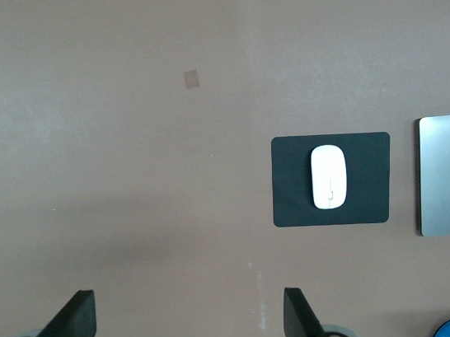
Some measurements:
Ignoring sideways offset, the mouse at [328, 161] is ahead of the fingertips along the approach axis by 389 mm.
Measured left/right from the fingertips, the mouse at [328, 161] sits 211 mm to the right.
In the tool frame, the up-or-down offset from the tool line to the mouse at [328, 161] is 49 mm up.
